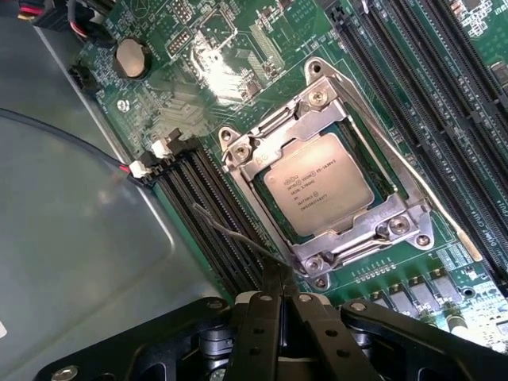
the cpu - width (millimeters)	43
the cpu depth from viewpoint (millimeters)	150
